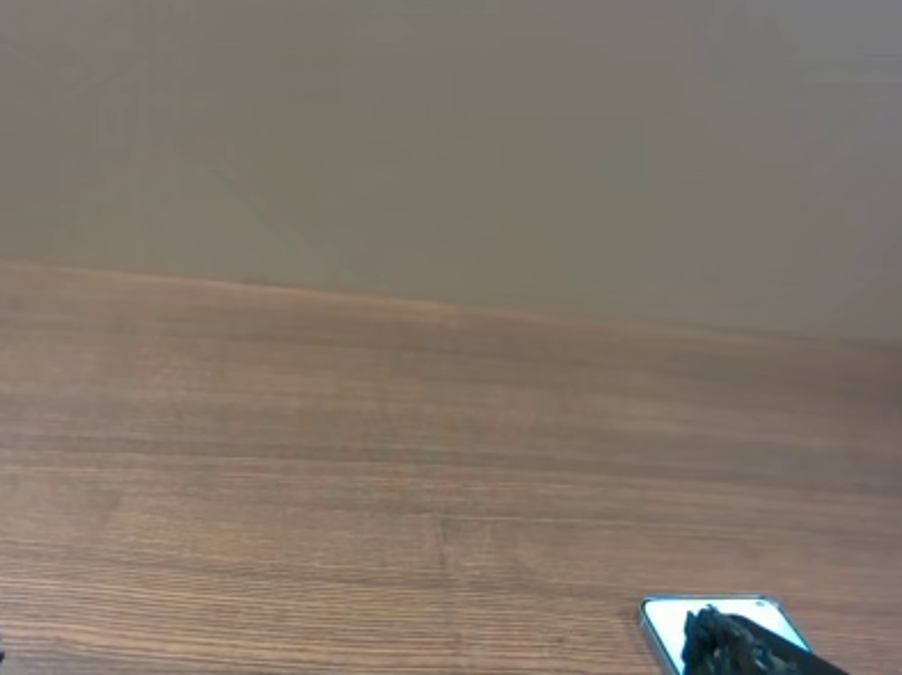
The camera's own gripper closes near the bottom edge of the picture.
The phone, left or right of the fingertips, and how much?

right by 0.14 m

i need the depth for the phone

0.34 m

